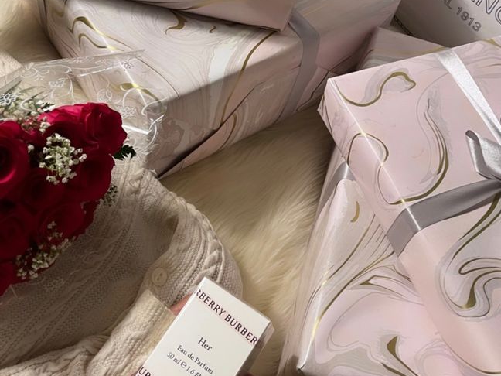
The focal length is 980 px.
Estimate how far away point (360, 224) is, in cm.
83.6
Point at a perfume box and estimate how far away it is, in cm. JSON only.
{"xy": [195, 365], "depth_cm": 71.0}
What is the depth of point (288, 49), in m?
0.865
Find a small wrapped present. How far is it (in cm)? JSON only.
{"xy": [225, 53], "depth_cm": 84.8}
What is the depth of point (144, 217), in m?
0.809
